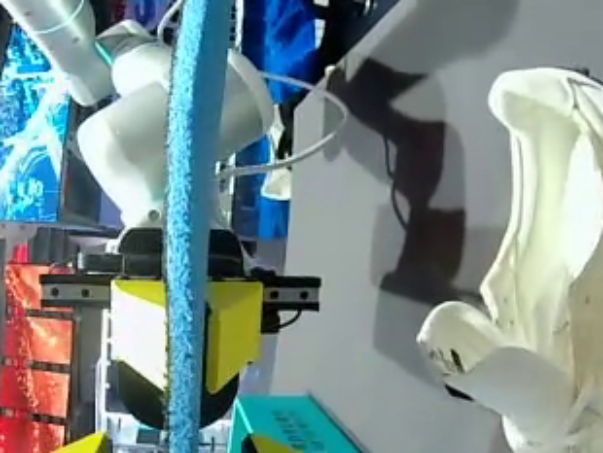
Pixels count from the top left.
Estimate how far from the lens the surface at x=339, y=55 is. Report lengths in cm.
~259.5 cm.
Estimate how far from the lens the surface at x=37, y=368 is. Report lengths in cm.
~554.3 cm.
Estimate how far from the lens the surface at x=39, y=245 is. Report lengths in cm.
~589.4 cm.
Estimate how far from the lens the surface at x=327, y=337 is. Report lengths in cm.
~67.3 cm.
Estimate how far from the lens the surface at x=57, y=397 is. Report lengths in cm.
~557.7 cm.
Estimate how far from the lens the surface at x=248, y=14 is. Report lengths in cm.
~234.6 cm.
